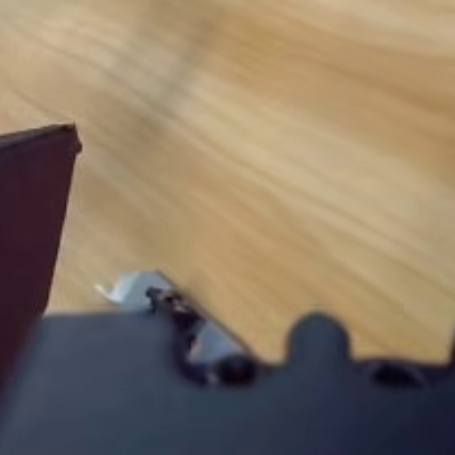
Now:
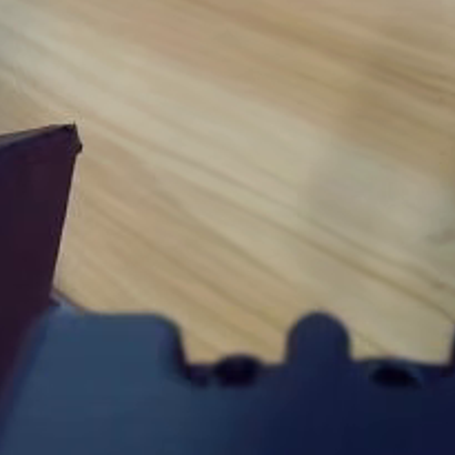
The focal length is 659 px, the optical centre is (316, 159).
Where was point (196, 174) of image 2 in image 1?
[333, 218]
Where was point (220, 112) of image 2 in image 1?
[358, 166]
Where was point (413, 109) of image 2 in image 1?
out of view
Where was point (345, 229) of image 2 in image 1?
out of view
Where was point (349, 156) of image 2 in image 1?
out of view
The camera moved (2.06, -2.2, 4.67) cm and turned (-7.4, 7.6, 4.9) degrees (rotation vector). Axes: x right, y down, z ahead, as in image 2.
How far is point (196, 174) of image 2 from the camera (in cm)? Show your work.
Same point in image 1: (333, 218)
Lens distortion: small
With the camera's turn undone = (333, 218) rotated by (7.4, -7.6, -4.9) degrees = (247, 135)
Parallax in x = 247 - 196 = 51 px
Pixels from centre = 247 - 316 = -69 px
Depth = (focal length × move right - pixels from centre × move ahead) / parallax = (659 × 2.06 - (-69) × 4.67) / 51 = (1357.54 - (-322.23)) / 51 = 1679.77 / 51 = 32.9 cm
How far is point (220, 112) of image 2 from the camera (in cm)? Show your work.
Same point in image 1: (358, 166)
Lens distortion: small
With the camera's turn undone = (358, 166) rotated by (7.4, -7.6, -4.9) degrees = (267, 81)
Parallax in x = 267 - 220 = 47 px
Pixels from centre = 267 - 316 = -49 px
Depth = (focal length × move right - pixels from centre × move ahead) / parallax = (659 × 2.06 - (-49) × 4.67) / 47 = (1357.54 - (-228.83)) / 47 = 1586.37 / 47 = 33.8 cm
